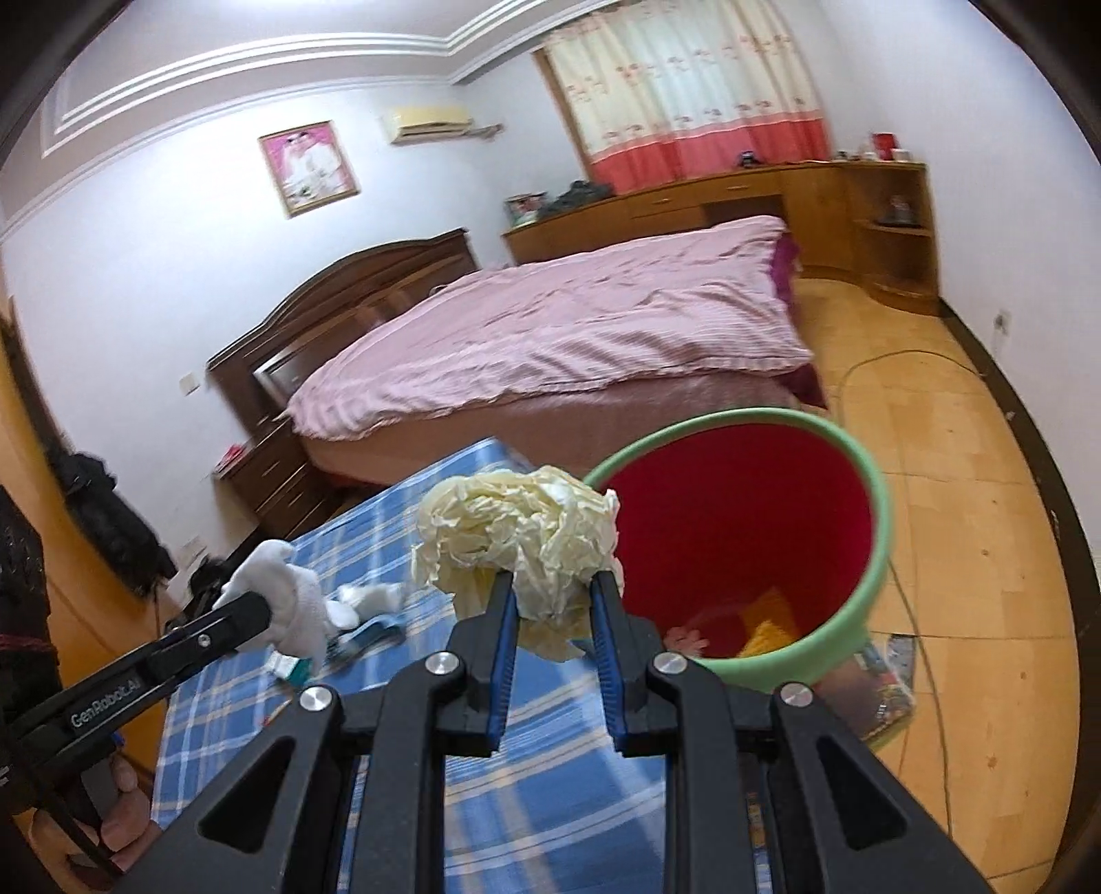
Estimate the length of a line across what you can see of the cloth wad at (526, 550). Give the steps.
Actual size ~ 5.4 cm
Endpoints: (421, 501), (590, 580)
Apparent size = sqrt((590 - 421)**2 + (580 - 501)**2) = 187 px
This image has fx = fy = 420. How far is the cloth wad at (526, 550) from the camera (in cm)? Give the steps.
Depth = focal length * actual size / apparent size = 420 * 5.4 / 187 = 12.1 cm
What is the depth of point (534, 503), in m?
0.116
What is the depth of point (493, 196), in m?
3.083
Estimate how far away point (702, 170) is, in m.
2.318
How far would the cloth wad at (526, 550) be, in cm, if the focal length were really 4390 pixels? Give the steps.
Depth = focal length * actual size / apparent size = 4390 * 5.4 / 187 = 126.8 cm
